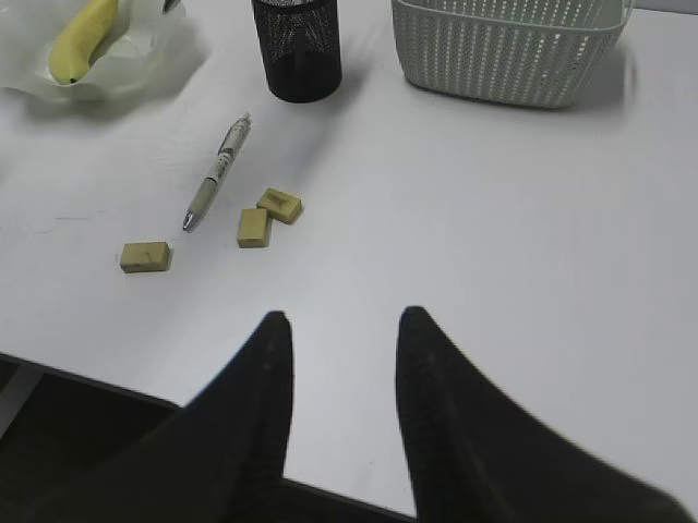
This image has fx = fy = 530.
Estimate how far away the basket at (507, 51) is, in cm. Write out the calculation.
Physical size ≈ 17.0 cm
Edge pixels: (398, 53), (605, 53)
Size in pixels = 605 - 398 = 207 px
Depth = focal length × physical size / size in pixels = 530 × 17.0 / 207 = 43.5 cm
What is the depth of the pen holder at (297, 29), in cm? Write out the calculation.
Physical size ≈ 7.0 cm
Edge pixels: (262, 52), (339, 46)
Size in pixels = √((339 - 262)² + (52 - 46)²) = 77 px
Depth = focal length × physical size / size in pixels = 530 × 7.0 / 77 = 48.2 cm
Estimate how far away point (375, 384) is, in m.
0.331
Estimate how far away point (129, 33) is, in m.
0.594
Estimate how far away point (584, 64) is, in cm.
43.1
